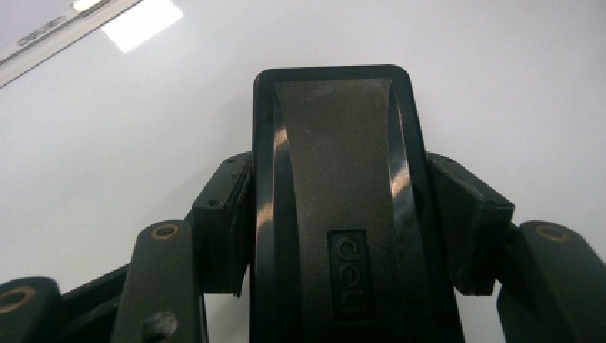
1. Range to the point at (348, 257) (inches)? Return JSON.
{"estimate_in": 3}
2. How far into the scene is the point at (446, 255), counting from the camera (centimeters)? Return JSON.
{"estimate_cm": 8}
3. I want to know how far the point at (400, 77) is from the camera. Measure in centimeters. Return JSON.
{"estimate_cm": 9}
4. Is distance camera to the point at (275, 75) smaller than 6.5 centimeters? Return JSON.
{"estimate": false}
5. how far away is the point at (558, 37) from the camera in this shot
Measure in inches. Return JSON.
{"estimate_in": 6}
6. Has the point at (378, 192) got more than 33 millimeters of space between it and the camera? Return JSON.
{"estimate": true}
